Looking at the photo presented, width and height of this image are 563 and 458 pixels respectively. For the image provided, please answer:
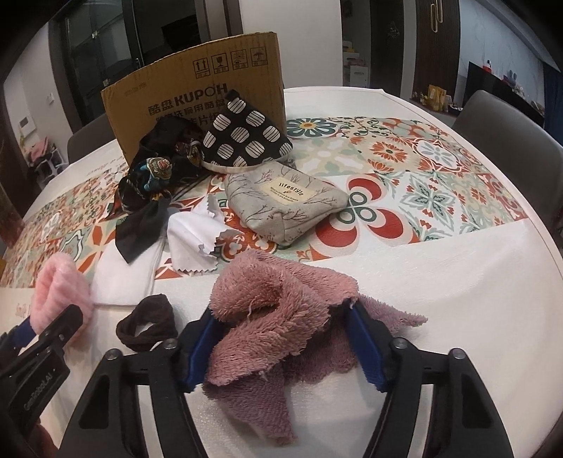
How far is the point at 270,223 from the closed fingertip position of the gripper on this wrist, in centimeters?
5.5

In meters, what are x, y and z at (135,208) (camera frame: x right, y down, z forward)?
(-0.159, -0.036, 0.190)

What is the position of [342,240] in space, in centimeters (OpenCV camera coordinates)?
(4.4, -0.2, 16.1)

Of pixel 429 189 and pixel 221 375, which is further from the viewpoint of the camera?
pixel 429 189

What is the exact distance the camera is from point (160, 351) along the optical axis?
0.214 ft

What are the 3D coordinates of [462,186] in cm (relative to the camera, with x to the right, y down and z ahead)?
(22.2, -7.1, 19.7)

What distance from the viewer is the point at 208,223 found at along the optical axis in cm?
15.4

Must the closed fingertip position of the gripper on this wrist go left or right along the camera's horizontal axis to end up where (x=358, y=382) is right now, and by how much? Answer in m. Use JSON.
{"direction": "right", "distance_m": 0.040}

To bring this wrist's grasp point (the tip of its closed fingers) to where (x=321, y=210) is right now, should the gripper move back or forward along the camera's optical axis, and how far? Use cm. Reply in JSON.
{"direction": "forward", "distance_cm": 2.8}

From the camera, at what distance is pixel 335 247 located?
158mm

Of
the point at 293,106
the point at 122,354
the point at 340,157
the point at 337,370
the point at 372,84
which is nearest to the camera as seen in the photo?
the point at 122,354

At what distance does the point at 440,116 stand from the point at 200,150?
2431 millimetres

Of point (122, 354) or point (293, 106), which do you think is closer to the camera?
point (122, 354)

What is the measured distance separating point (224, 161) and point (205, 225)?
0.336 ft

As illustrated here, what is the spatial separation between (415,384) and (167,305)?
14.0 centimetres

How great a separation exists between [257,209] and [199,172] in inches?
4.44

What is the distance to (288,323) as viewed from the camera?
0.076m

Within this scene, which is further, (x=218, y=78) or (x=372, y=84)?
(x=372, y=84)

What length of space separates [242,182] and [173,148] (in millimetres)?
103

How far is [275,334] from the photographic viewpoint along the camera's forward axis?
7.5cm

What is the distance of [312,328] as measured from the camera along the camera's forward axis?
79mm

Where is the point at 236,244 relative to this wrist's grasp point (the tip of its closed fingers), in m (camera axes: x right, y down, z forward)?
(-0.039, -0.035, 0.038)

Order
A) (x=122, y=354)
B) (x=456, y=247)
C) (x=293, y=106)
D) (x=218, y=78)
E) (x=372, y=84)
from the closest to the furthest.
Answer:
(x=122, y=354) < (x=456, y=247) < (x=218, y=78) < (x=293, y=106) < (x=372, y=84)

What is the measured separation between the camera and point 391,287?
0.436 ft

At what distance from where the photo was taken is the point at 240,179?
180mm

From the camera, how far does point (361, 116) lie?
33.9cm

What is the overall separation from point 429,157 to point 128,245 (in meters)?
0.373
